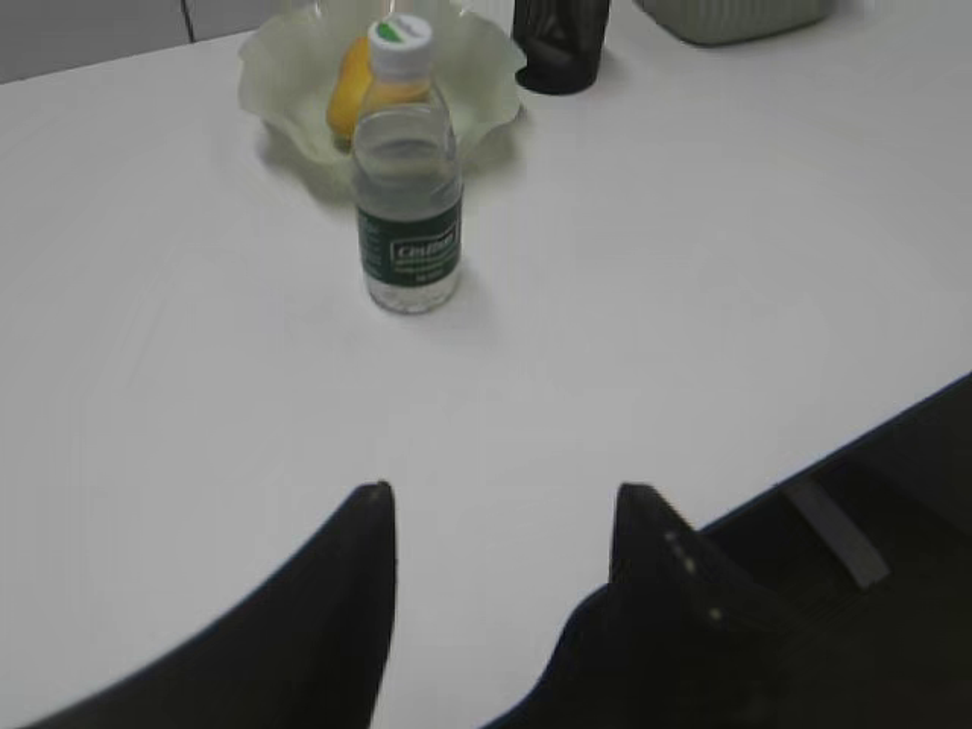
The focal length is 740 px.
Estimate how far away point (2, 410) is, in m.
0.40
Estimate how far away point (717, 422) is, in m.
0.42
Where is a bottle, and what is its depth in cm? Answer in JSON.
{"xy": [403, 148], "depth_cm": 37.9}
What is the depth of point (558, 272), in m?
0.49
